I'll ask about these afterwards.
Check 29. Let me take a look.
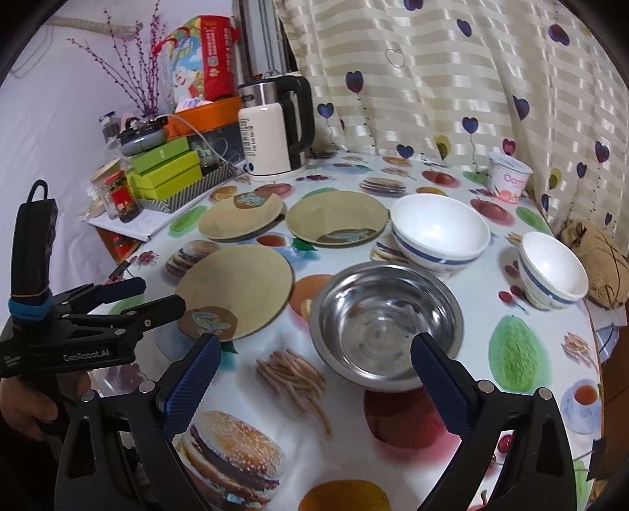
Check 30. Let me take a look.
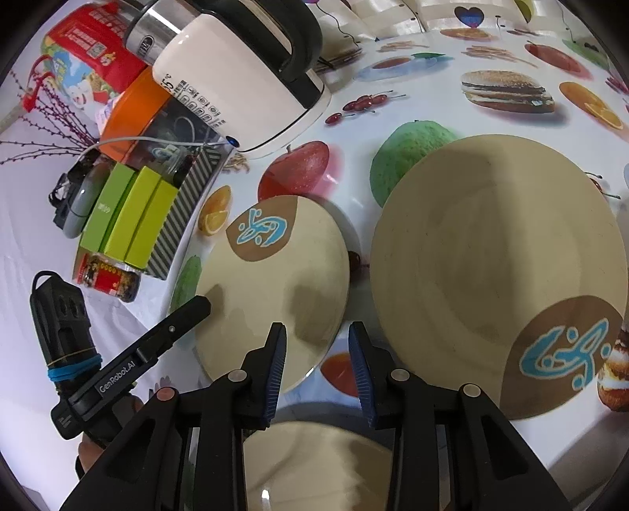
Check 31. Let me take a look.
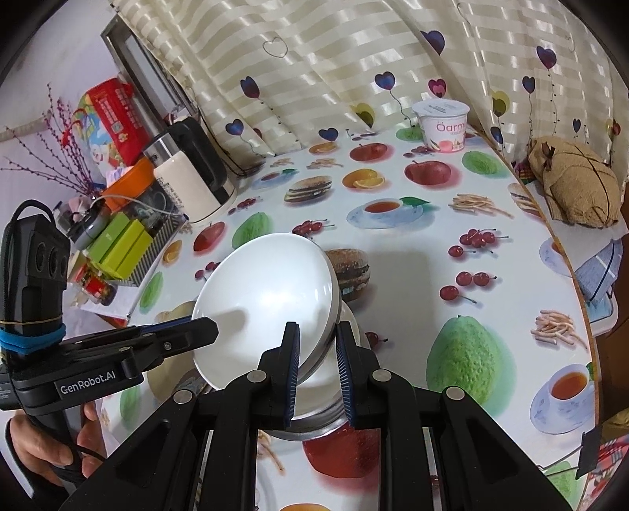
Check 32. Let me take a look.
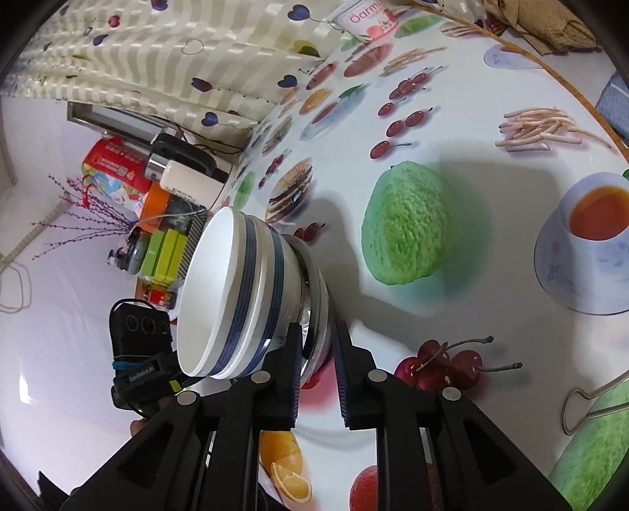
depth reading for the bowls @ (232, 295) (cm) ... 10.1
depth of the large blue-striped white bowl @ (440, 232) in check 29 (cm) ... 25.4
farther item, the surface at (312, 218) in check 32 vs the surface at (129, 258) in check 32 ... surface at (129, 258) in check 32
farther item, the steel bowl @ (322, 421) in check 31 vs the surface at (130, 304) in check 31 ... surface at (130, 304) in check 31
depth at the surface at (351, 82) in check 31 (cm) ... 42.0
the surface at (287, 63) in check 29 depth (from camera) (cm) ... 54.6
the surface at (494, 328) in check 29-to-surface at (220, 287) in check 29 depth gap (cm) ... 8.1
